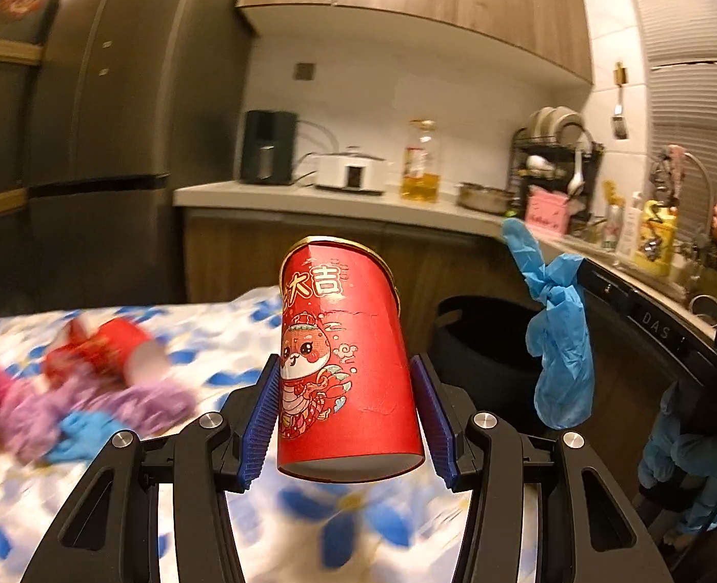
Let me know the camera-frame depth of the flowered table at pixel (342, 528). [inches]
About 7.2 inches.
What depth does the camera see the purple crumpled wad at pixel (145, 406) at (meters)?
Roughly 0.212 meters from the viewpoint.
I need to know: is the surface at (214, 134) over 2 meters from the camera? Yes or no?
No
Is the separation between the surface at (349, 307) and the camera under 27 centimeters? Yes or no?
Yes
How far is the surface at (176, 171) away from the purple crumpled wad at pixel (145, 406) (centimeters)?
It's about 81.3 centimeters.
